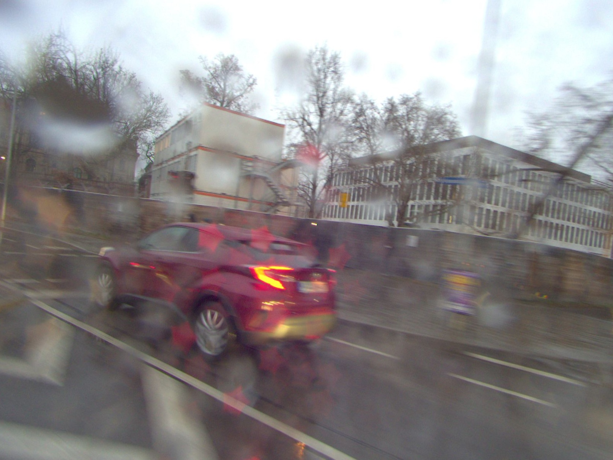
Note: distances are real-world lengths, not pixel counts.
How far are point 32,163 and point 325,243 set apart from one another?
14944 mm

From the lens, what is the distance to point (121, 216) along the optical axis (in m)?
18.8

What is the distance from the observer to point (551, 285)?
14.0 metres

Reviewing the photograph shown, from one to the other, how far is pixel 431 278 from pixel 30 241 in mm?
13333

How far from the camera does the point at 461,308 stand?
772cm

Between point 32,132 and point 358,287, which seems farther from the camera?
point 358,287

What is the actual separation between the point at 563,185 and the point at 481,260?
4029mm

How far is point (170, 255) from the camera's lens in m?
4.97

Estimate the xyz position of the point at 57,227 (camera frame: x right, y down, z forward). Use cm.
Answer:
(-367, -3, 570)

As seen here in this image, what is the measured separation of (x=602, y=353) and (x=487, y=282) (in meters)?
6.79

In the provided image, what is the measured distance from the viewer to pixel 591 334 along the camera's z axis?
362 inches

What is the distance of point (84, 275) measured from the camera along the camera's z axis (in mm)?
5791

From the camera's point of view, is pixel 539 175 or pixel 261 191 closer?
pixel 539 175

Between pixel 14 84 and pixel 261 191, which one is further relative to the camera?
pixel 261 191

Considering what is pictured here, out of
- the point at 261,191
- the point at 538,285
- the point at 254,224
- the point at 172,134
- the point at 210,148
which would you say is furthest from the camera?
the point at 172,134

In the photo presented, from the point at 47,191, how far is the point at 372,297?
7.98 m

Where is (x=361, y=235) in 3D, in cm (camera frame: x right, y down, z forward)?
(259, 24, 1772)

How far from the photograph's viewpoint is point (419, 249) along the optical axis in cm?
1557

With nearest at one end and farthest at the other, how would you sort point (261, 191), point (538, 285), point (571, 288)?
1. point (538, 285)
2. point (571, 288)
3. point (261, 191)

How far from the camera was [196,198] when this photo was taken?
25121mm

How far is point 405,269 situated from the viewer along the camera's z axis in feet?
52.2

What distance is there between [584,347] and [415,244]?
835 centimetres

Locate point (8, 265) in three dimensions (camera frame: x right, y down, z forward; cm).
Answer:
(-414, 48, 538)
